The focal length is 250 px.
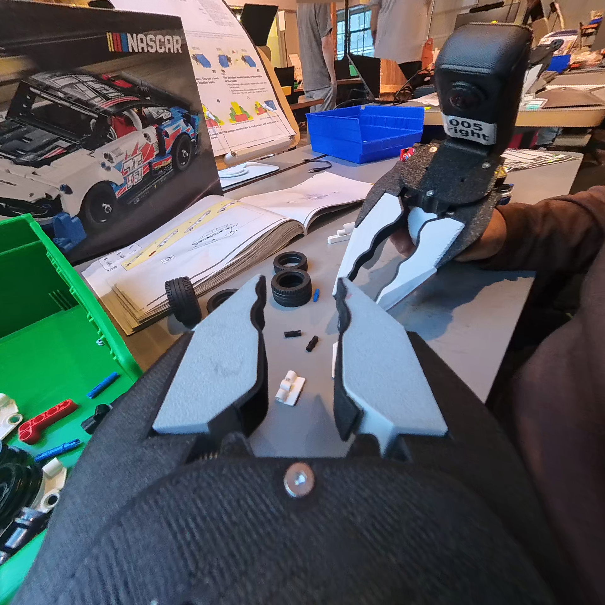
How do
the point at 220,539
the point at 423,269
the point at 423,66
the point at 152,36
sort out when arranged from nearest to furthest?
the point at 220,539, the point at 423,269, the point at 152,36, the point at 423,66

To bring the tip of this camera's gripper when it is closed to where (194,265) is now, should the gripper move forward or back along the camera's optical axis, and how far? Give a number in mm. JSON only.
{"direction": "forward", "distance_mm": 155}

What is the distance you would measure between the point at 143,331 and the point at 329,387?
0.20 metres

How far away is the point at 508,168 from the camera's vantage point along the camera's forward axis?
55.1 centimetres

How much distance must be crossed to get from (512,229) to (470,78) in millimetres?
174

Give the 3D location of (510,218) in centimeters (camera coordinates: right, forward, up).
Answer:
(21.1, 25.7, 8.5)

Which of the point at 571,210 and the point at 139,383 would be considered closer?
the point at 139,383

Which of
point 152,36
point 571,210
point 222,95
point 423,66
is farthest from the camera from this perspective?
point 423,66

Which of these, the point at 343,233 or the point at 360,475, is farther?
the point at 343,233

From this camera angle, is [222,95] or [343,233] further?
[222,95]

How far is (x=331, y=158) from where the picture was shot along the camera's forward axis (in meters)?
0.76

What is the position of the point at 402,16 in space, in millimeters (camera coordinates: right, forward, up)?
(484, 1229, 1383)

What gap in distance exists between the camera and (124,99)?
343 millimetres

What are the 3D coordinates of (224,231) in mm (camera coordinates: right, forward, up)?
(-108, 351, 99)

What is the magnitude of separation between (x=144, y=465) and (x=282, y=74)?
5057mm

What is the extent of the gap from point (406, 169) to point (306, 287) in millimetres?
137

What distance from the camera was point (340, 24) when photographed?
4.84m

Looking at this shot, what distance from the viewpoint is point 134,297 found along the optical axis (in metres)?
0.28

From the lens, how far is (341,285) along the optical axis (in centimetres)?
12.3

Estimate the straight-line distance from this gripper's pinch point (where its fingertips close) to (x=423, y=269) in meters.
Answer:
0.10

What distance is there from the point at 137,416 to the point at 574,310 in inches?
41.42

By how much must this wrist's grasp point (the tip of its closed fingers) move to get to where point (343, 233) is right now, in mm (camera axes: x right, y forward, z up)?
(59, 213, 85)

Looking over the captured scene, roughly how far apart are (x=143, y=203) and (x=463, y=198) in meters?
0.44

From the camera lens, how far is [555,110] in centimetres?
58.2

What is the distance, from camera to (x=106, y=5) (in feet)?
1.70

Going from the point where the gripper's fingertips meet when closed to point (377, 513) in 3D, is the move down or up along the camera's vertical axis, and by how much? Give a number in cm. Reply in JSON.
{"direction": "down", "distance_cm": 5.3}

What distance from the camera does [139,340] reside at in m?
0.25
